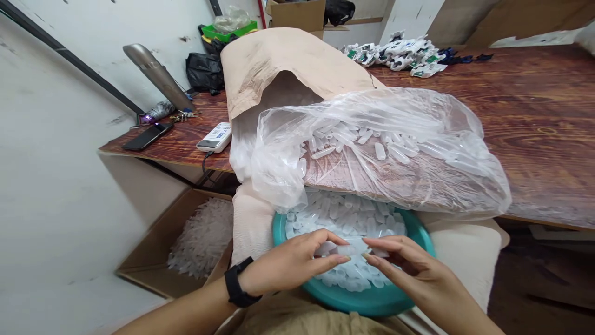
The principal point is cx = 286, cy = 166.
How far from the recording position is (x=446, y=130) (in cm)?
35.7

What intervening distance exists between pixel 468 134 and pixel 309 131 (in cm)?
35.2

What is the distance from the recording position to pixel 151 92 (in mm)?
562

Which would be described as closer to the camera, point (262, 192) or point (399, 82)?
point (262, 192)

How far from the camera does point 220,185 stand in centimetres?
108.2

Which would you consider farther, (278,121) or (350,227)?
(350,227)

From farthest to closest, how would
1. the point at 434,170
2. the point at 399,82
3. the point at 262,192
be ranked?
1. the point at 399,82
2. the point at 434,170
3. the point at 262,192

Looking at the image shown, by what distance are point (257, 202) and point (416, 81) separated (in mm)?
852

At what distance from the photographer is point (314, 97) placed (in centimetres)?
37.3

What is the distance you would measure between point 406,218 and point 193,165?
536 mm

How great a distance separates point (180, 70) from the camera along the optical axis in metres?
0.667

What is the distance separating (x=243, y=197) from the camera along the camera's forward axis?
1.118ft

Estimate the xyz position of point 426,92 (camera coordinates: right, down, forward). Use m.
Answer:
(0.284, -0.200, 0.297)

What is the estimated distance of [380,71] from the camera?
2.277 feet

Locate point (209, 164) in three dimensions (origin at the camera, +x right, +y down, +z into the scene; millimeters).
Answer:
(-209, -9, 397)

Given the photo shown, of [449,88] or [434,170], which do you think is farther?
[449,88]

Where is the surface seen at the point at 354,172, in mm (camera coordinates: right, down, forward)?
(149, 16, 322)

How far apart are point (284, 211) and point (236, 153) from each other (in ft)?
0.650

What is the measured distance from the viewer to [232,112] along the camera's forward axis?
0.309 metres

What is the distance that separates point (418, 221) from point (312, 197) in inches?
8.89

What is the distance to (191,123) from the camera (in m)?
0.533

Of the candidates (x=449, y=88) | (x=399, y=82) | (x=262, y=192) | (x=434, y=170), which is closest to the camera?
(x=262, y=192)

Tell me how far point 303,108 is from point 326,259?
32.5 cm
